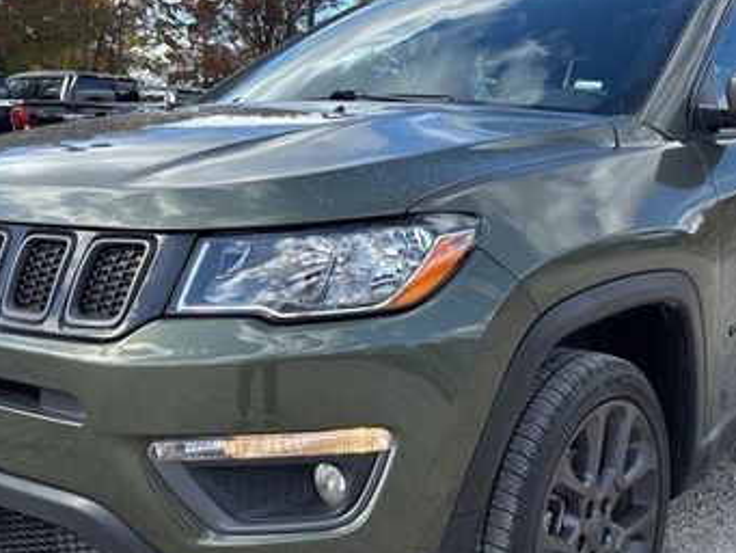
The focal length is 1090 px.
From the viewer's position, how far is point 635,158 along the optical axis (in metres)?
2.56

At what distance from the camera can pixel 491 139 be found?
92.1 inches

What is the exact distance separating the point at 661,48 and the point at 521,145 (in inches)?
31.9

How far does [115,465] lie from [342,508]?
1.32 ft

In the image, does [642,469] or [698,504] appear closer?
[642,469]

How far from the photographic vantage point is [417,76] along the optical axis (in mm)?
3196

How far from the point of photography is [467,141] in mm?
2291

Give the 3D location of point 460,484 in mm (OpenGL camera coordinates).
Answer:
(174, -389, -2014)

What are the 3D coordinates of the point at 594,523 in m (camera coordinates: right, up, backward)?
(0.51, -0.56, -2.41)

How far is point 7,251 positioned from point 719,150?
183 centimetres

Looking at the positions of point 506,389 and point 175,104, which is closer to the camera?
point 506,389

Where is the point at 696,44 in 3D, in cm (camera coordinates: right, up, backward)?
(89, 63, -297)

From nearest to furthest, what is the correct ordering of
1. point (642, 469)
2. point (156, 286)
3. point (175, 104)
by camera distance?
point (156, 286) → point (642, 469) → point (175, 104)

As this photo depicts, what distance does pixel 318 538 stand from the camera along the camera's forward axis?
191 centimetres

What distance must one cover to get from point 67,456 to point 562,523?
1.06 metres

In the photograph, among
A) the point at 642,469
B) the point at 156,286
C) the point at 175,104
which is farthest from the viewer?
the point at 175,104

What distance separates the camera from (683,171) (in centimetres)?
271

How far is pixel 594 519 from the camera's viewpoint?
7.89 ft

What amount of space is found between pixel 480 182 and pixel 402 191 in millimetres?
187

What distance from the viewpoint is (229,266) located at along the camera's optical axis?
1929 mm

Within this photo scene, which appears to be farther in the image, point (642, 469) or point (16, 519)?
point (642, 469)

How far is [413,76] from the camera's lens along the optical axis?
10.5 feet

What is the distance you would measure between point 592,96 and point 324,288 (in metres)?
1.23
